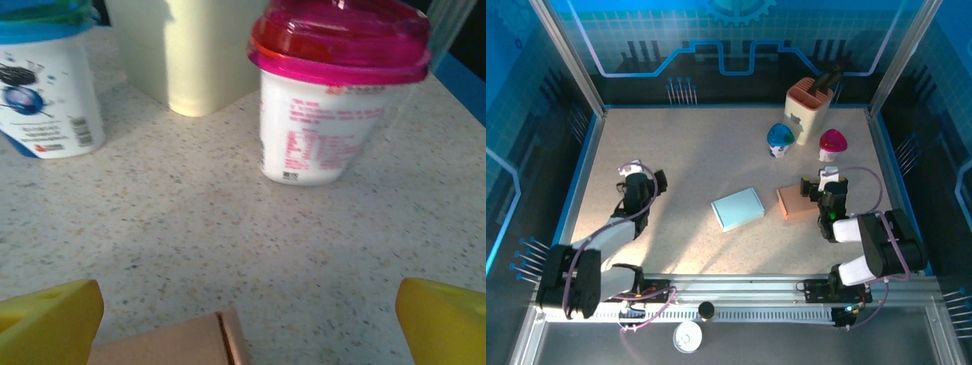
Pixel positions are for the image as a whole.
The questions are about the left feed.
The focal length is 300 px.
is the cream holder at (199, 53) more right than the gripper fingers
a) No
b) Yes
a)

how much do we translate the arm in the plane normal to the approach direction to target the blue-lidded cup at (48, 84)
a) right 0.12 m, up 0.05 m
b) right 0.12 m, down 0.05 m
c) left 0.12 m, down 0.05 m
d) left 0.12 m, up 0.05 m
d)

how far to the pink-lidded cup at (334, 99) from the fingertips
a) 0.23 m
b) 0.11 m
b)

